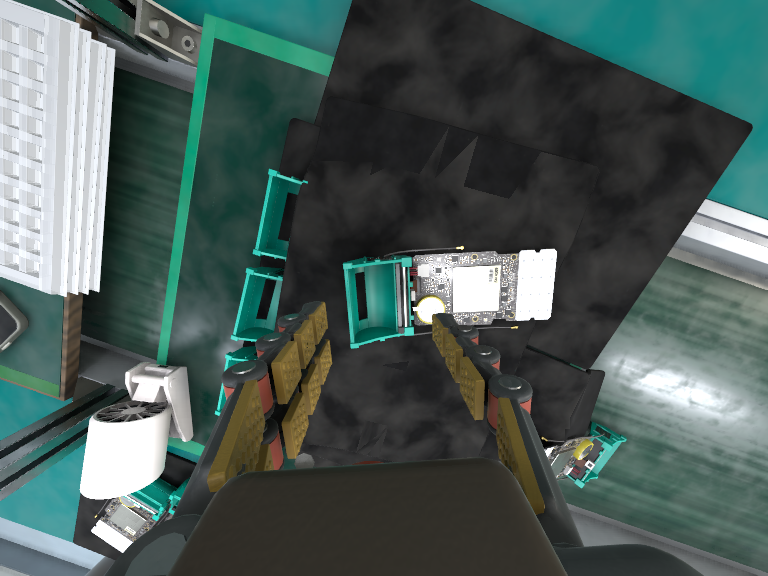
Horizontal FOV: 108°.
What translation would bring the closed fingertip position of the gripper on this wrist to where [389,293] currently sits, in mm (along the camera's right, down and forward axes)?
(7, -28, 70)

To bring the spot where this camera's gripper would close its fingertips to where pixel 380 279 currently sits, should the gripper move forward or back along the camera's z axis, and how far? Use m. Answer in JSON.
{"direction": "forward", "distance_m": 0.072}

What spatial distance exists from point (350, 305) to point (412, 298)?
0.174ft

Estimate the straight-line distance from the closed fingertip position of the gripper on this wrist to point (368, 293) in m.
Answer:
0.081

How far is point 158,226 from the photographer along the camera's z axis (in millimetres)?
348

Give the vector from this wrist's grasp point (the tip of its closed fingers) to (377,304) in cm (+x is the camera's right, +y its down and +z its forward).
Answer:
(-0.4, -1.8, 7.9)

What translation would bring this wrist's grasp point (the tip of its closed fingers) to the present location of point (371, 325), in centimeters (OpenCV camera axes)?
(-0.9, 0.1, 8.3)

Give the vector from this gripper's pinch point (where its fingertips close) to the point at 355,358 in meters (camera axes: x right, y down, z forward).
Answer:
(-0.025, 0.035, 0.101)

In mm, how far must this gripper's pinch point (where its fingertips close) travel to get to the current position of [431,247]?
108

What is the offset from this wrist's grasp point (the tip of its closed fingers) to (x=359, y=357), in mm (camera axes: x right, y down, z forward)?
(-22, 34, 101)

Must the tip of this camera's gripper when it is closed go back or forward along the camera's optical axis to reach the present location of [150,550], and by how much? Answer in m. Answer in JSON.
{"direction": "back", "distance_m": 0.122}

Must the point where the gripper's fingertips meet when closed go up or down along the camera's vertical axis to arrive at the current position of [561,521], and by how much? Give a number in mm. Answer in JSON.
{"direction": "down", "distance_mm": 19}

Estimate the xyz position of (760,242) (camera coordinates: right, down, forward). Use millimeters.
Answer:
(345, -42, 255)

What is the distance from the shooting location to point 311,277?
0.775 feet

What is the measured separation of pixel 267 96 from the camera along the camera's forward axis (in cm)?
24.2

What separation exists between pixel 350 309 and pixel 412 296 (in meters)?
0.053

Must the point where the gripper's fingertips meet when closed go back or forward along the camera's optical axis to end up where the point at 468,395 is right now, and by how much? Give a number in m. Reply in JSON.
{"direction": "back", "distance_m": 0.049}

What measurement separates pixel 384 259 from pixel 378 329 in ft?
0.208

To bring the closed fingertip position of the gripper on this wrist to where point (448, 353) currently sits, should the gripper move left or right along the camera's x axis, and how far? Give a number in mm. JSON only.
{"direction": "right", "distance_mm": 35}

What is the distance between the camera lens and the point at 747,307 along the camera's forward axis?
312 millimetres
